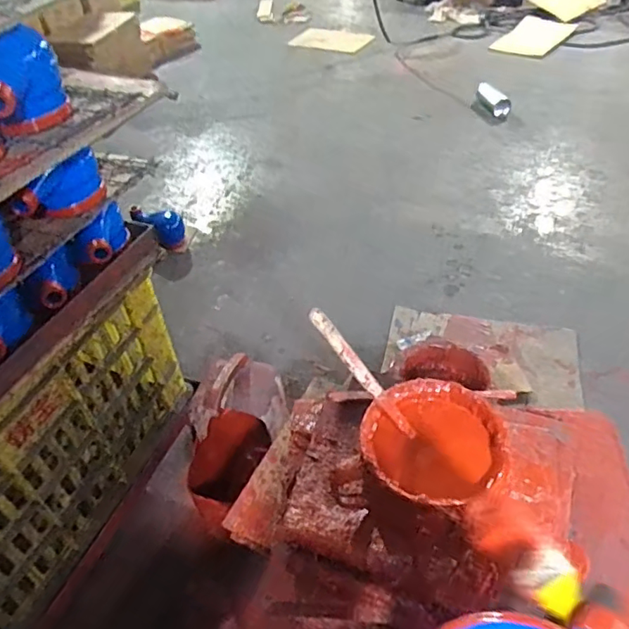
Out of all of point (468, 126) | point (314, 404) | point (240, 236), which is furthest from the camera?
point (468, 126)

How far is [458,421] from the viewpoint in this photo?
570 mm

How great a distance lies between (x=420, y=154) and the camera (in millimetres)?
2256

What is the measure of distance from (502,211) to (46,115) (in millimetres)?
1504

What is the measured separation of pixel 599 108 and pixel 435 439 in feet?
7.745

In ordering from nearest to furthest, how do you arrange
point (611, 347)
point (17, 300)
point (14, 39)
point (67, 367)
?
1. point (14, 39)
2. point (17, 300)
3. point (67, 367)
4. point (611, 347)

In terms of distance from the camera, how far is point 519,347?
1265mm

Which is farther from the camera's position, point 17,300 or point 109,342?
point 109,342

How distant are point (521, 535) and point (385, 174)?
77.81 inches

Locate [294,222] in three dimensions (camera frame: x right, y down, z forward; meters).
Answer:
(-0.070, -0.319, 1.885)

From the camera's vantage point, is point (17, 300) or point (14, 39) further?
point (17, 300)

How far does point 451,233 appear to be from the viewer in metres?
1.693

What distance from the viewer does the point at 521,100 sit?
2530 millimetres

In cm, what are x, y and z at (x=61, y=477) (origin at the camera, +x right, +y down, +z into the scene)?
(-34.4, 22.1, 73.6)

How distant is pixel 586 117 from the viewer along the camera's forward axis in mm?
2307

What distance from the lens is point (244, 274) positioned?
67.45 inches

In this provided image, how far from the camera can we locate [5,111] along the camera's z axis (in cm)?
51.8

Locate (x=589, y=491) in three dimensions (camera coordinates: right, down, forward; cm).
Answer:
(30.9, 19.9, 60.9)

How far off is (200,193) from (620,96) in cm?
198.1

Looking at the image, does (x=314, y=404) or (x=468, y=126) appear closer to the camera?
(x=314, y=404)

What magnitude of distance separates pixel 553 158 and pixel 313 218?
955mm

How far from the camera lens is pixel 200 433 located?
91.2cm

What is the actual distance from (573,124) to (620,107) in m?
0.258
